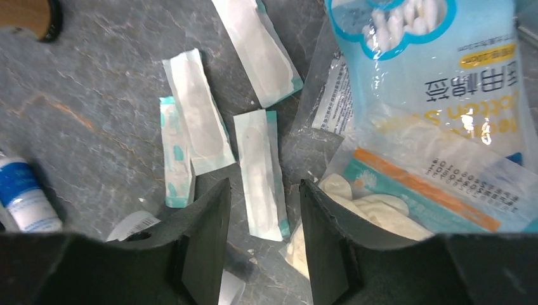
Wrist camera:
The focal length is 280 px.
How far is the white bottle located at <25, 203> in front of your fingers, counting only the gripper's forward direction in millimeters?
approximately 42 mm

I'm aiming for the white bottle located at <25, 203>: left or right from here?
left

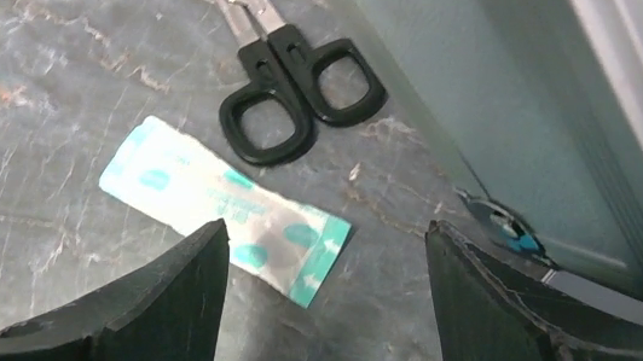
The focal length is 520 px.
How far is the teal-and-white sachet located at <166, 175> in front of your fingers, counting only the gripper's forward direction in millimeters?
approximately 36 mm

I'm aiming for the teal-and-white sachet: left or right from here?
left

